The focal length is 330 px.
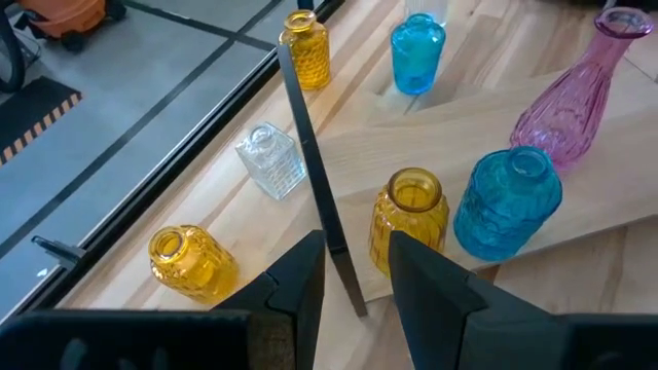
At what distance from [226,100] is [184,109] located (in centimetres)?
150.8

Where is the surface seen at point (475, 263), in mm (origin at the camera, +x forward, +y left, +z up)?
(303, -132, -69)

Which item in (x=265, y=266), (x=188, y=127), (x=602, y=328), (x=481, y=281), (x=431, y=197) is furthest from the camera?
(x=188, y=127)

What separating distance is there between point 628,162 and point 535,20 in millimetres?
320

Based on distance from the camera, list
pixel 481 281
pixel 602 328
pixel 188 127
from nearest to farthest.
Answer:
pixel 602 328 < pixel 481 281 < pixel 188 127

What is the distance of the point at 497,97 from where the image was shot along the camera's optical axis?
0.402m

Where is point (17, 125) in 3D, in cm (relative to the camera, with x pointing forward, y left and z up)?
(191.0, 181.4, 36.1)

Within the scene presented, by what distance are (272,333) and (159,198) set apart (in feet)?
1.507

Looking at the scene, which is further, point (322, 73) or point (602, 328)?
point (322, 73)

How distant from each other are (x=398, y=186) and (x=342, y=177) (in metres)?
0.144

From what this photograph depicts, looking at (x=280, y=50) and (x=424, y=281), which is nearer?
(x=424, y=281)

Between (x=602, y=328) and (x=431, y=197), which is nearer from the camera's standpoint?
(x=602, y=328)

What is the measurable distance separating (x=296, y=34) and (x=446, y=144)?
247 mm

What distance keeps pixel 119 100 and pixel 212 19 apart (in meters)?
0.857

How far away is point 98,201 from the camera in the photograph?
1.551m

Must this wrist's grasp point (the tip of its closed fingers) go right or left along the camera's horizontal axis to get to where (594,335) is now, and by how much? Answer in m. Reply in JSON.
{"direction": "right", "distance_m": 0.018}

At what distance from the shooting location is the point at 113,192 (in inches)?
61.79

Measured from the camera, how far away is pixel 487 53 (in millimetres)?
508

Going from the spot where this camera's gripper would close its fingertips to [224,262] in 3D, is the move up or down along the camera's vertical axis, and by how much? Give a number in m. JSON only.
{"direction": "down", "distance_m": 0.059}

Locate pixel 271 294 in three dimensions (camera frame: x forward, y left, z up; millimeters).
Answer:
(64, 11, -20)

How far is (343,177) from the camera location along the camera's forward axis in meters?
0.370

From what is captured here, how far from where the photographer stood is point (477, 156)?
0.361 m

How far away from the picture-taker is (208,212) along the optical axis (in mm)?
423

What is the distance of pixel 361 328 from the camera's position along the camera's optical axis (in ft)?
1.070

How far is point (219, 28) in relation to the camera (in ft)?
7.301

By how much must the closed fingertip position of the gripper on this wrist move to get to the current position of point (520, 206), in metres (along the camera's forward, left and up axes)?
(0.120, -0.122, 0.007)

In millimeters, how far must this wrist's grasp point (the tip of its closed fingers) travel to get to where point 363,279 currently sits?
207
